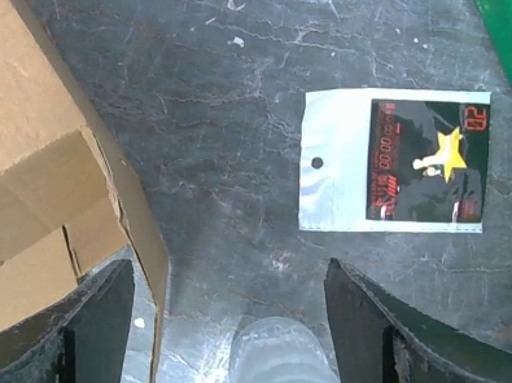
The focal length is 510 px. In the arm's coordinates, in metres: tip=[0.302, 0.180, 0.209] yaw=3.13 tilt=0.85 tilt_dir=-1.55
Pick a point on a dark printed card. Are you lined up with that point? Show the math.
Dark printed card: at (428, 146)
Spot straight below the gripper: (238, 226)
Offset right in the picture ≈ 0.126 m
Offset up in the picture ≈ 0.053 m
Picture right, in the arm's axes = (cos(yaw), sin(yaw)) = (cos(3.13), sin(3.13)) = (-1.000, 0.012)
Picture up, in the arm's axes = (-sin(yaw), cos(yaw)) = (-0.012, -1.000)
Move = offset right × picture right + offset up × picture up = 0.126 × (-1.000, 0.012) + 0.053 × (-0.012, -1.000) = (-0.127, -0.051) m
Target = tip + move = (0.302, 0.180) + (-0.127, -0.051) = (0.175, 0.129) m
Length of the move = √((-0.127)² + (-0.051)²) = 0.137 m
Lined up (within 0.02 m)? 0.137 ≥ 0.02, so no
